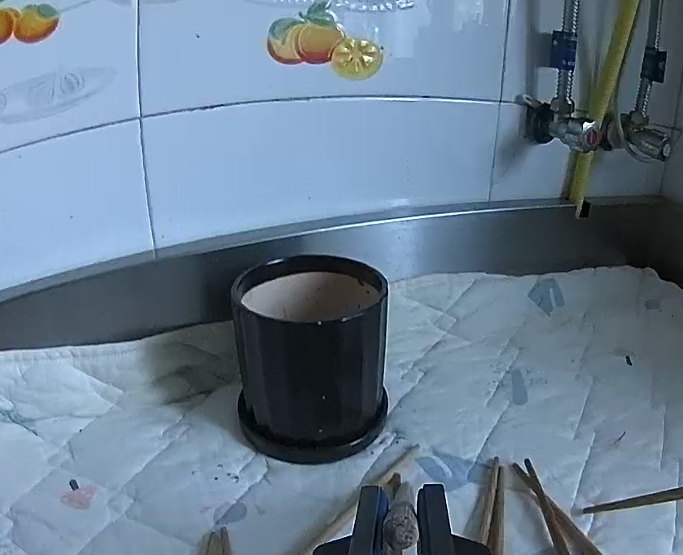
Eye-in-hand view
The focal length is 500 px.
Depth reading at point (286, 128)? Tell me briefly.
Estimated at 40.0 centimeters.
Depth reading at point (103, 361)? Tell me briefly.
Estimated at 36.6 centimeters.
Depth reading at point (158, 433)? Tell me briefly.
Estimated at 35.2 centimeters.
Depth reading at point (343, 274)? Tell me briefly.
Estimated at 37.5 centimeters.
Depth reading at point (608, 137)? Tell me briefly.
Estimated at 52.5 centimeters.
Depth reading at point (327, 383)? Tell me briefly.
Estimated at 31.0 centimeters.
